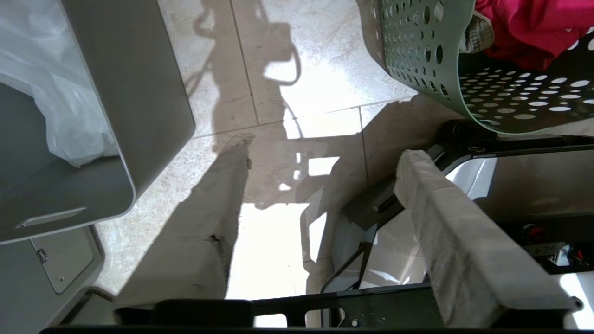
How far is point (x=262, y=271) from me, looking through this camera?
0.772 metres

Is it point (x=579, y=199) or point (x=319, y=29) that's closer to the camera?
Point (x=579, y=199)

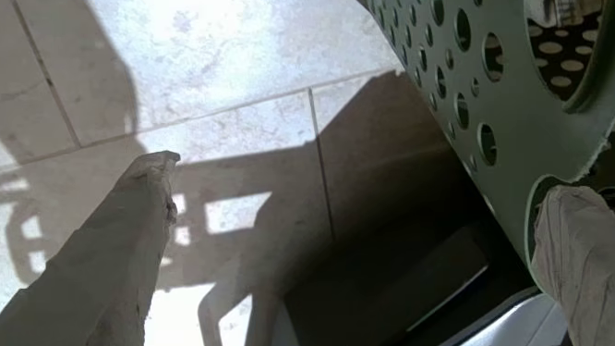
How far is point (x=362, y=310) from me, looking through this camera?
0.494 metres

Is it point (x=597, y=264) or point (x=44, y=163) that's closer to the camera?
Point (x=597, y=264)

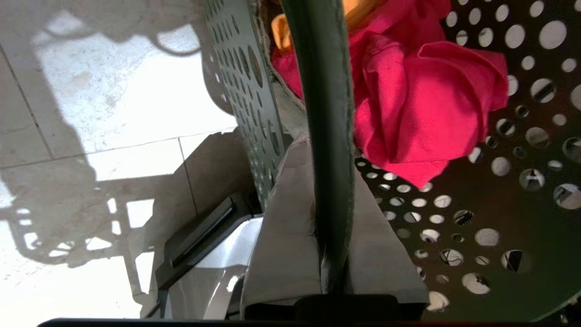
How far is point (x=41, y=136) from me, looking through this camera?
0.500 metres

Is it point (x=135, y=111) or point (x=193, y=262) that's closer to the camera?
Point (x=193, y=262)

